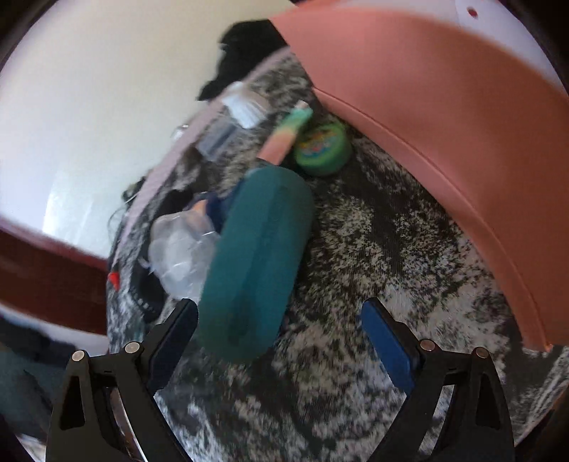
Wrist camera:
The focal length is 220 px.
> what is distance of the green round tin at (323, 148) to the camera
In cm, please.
18.8 centimeters
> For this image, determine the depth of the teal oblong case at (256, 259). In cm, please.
15.3 centimeters
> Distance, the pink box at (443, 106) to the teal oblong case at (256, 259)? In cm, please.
14.9 centimeters
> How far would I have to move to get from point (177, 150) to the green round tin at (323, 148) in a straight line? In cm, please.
41.1 centimeters
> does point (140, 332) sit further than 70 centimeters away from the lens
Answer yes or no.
No
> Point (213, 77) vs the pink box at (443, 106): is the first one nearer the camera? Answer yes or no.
No
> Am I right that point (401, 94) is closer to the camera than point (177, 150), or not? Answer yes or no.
Yes
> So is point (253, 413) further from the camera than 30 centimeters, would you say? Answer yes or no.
No
